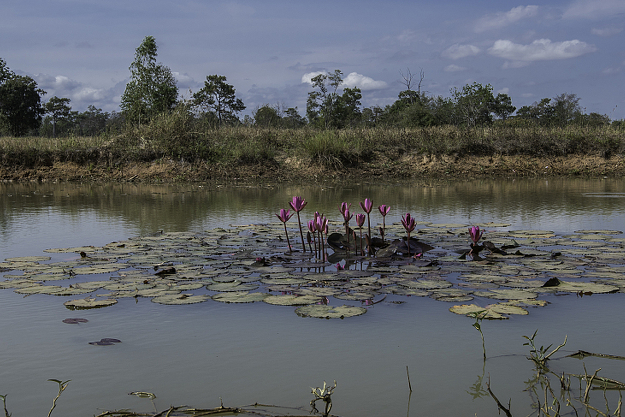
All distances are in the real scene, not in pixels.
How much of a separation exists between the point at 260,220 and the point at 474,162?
12.3 meters

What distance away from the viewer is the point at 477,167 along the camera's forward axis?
62.0 ft

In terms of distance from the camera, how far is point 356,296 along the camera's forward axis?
4.18m

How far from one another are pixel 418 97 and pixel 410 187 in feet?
72.6

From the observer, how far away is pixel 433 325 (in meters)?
3.61

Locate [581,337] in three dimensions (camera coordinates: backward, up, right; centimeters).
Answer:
(-343, -68, 142)

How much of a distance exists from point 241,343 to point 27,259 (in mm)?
3057

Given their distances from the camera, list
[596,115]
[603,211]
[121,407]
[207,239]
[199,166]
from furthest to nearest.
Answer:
[596,115]
[199,166]
[603,211]
[207,239]
[121,407]

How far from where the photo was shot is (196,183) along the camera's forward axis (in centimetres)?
1683

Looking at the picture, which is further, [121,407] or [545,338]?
[545,338]

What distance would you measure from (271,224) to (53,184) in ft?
37.1

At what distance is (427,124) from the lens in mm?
30731

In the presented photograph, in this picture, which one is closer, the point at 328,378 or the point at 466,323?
the point at 328,378

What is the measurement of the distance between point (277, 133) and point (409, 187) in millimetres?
6659

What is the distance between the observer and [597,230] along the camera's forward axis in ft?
23.4

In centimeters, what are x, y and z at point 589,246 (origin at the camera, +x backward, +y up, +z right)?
(-603, -35, 260)

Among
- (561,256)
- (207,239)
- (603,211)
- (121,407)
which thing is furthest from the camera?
(603,211)

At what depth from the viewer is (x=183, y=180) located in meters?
17.5

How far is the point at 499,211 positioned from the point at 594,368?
6.51m

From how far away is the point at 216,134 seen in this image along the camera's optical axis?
19459mm

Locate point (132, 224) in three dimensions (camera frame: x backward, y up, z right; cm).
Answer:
(-825, -21, -245)

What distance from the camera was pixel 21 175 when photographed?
18165 millimetres

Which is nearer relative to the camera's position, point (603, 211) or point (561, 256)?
point (561, 256)
